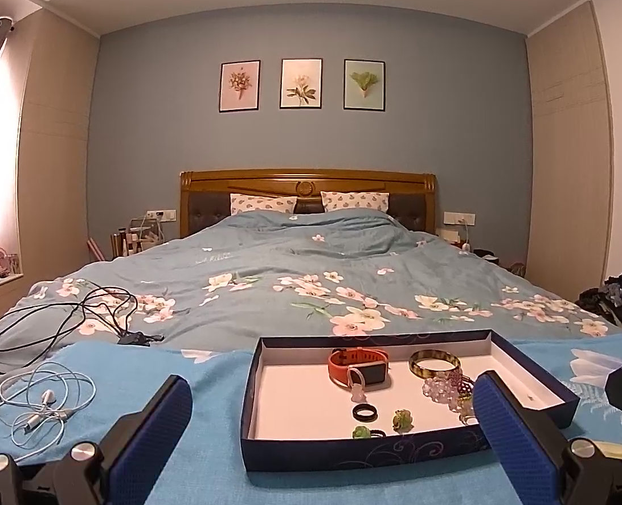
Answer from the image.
How far would I have to move to get from the spot at (415, 221) to the spot at (364, 28) in a straight line?
A. 5.67 m
B. 1.51 m
C. 2.93 m
-> B. 1.51 m
Give me the depth of the spot at (543, 69).
A. 1.99 m
B. 1.13 m
C. 3.50 m
-> A. 1.99 m
What's the depth of the spot at (524, 179) in this frame?
A. 0.82 m
B. 2.34 m
C. 0.49 m
D. 1.39 m
-> B. 2.34 m
Can you tell me whether the spot at (336, 308) or the spot at (121, 67) is closer to the camera?
A. the spot at (121, 67)
B. the spot at (336, 308)
-> B. the spot at (336, 308)
